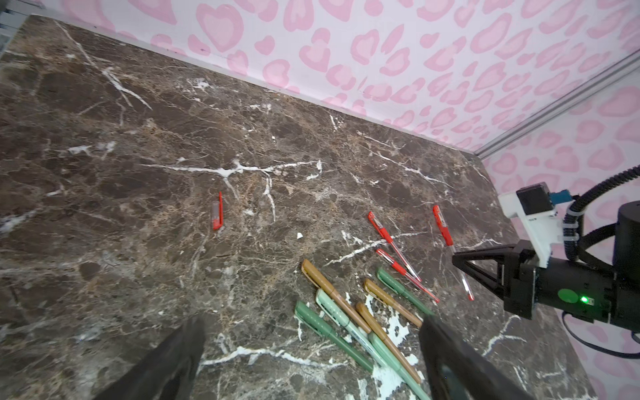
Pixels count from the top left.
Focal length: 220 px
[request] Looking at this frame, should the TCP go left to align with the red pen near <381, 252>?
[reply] Nope
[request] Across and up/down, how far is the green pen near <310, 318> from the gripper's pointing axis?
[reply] 0.3 centimeters to the left, 17.3 centimeters down
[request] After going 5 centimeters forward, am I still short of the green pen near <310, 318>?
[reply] Yep
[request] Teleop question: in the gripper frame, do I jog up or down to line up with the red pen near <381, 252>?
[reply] Down
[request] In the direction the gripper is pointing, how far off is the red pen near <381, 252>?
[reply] 25.4 centimeters
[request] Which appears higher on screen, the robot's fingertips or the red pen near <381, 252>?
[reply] The red pen near <381, 252>
